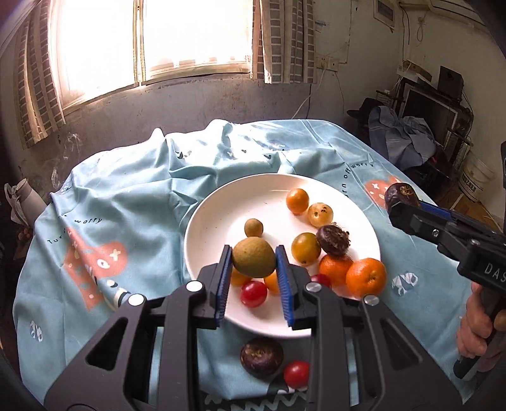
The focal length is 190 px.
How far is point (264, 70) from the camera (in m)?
0.69
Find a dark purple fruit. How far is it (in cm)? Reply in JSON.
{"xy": [261, 356], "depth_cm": 13.8}
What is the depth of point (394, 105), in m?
1.04
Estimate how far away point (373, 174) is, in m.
0.38
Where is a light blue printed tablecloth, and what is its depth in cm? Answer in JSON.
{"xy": [126, 215], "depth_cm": 24.9}
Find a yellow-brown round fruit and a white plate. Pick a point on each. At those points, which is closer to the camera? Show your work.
Yellow-brown round fruit: pixel (254, 257), depth ≈ 10.8 cm
White plate: pixel (221, 209), depth ≈ 28.5 cm
Depths: 10.8 < 28.5
Closer: yellow-brown round fruit
